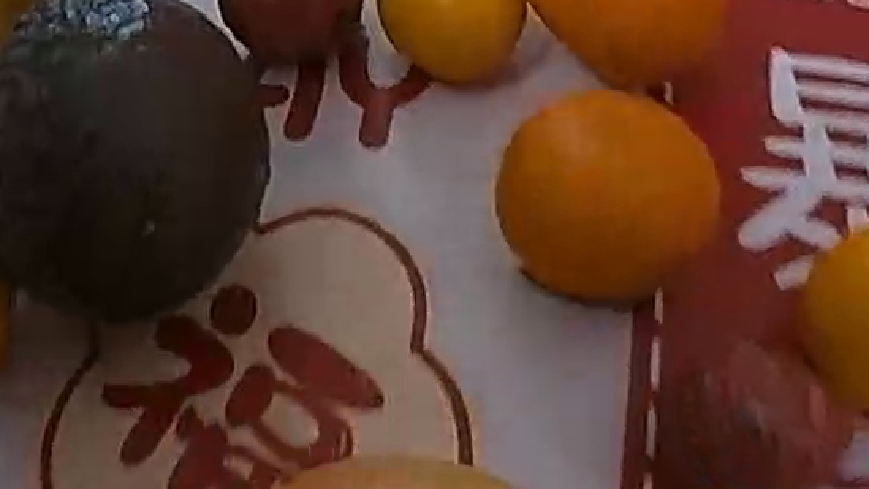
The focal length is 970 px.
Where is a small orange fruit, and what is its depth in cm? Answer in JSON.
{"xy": [607, 193], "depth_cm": 16.1}
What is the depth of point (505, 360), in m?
0.178
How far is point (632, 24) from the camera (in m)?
0.181
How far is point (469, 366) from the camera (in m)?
0.178
